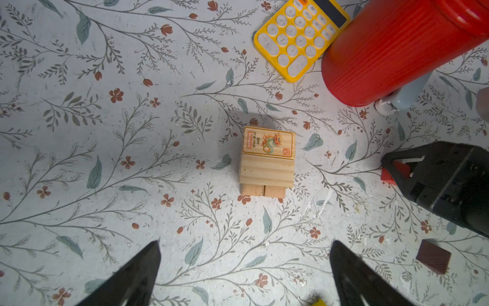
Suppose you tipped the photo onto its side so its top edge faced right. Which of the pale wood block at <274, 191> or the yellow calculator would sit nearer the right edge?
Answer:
the yellow calculator
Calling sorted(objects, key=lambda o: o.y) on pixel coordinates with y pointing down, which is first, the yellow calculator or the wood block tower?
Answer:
the yellow calculator
